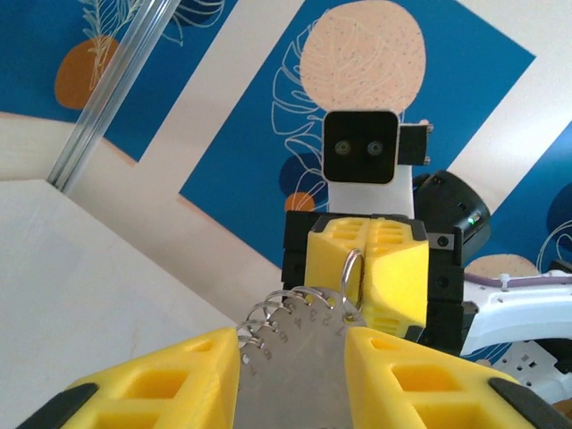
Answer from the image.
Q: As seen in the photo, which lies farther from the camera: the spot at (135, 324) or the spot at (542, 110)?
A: The spot at (542, 110).
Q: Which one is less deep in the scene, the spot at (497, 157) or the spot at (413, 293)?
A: The spot at (413, 293).
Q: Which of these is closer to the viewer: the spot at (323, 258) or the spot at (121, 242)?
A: The spot at (323, 258).
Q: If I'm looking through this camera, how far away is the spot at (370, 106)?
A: ~68.8 cm.
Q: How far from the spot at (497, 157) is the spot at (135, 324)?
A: ~70.6 cm.
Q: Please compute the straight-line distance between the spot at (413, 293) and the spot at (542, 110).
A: ~71.1 cm.
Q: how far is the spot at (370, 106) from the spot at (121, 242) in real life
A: ~56.3 cm.
